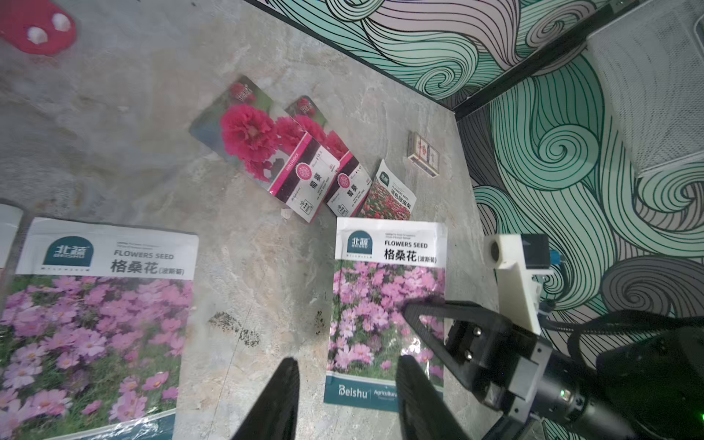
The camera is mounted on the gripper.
> side-to-side offset of the red-pink field packet from fingertips
Reply in plain English.
The lateral offset of the red-pink field packet from the gripper fingertips is 3.0 inches to the right.
> How far to go forward till I'm level with the red-pink field packet? Reply in plain English.
Looking down the gripper's axis, the fingertips are behind the red-pink field packet by 14.2 inches.
